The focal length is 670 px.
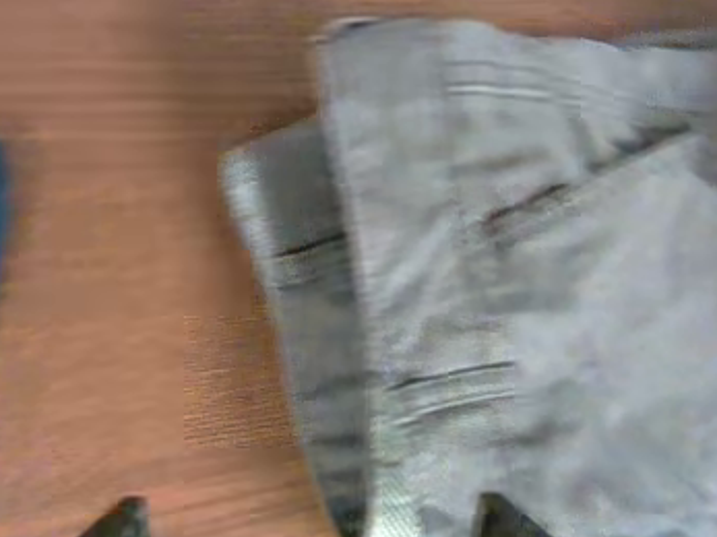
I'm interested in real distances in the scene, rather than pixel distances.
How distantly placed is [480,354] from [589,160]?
4.33 inches

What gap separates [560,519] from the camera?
0.27 meters

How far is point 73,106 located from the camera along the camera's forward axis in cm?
26.6

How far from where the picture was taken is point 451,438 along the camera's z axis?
25.2 centimetres

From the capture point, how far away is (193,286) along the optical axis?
0.866 feet

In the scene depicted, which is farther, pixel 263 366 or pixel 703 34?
pixel 703 34

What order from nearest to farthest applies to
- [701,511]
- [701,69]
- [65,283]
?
1. [65,283]
2. [701,511]
3. [701,69]

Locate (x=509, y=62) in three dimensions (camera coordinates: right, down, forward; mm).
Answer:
(64, -88, 294)

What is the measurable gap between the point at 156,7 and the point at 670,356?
0.27 metres

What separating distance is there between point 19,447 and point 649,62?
32.8 centimetres

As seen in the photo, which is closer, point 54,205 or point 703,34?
point 54,205

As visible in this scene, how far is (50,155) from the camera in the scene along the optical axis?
0.26 metres

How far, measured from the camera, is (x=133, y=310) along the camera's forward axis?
0.26 metres

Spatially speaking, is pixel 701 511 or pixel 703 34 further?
pixel 703 34

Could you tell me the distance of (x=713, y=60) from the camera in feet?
1.14

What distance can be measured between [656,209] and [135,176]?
231 millimetres

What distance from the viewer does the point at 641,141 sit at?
325 mm

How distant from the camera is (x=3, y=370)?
24.1 centimetres

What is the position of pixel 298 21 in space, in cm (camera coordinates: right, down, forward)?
(-2.7, -10.8, 29.6)

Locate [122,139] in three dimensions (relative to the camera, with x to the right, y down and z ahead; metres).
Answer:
(-0.096, -0.052, 0.268)

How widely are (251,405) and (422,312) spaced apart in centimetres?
7.6

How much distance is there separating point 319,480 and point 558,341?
11.6 cm

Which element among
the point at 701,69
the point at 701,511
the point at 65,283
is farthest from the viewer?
the point at 701,69
